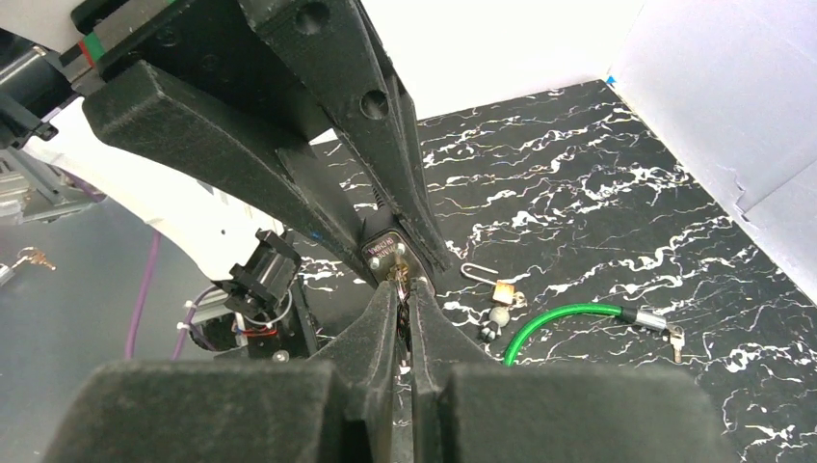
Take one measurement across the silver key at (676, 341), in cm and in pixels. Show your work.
Physical span ≈ 5.0 cm
Opposite edges: (674, 325), (680, 362)
Span in the image = √((680 - 674)² + (362 - 325)²) = 37 px
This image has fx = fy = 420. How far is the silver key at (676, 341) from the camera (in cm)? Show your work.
Depth = focal length · physical span / span in the image = 420 · 5.0 / 37 = 56.8 cm
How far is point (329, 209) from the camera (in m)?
0.151
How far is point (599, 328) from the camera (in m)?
0.575
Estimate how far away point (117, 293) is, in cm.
55.6
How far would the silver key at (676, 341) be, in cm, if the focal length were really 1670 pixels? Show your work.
Depth = focal length · physical span / span in the image = 1670 · 5.0 / 37 = 225.7 cm
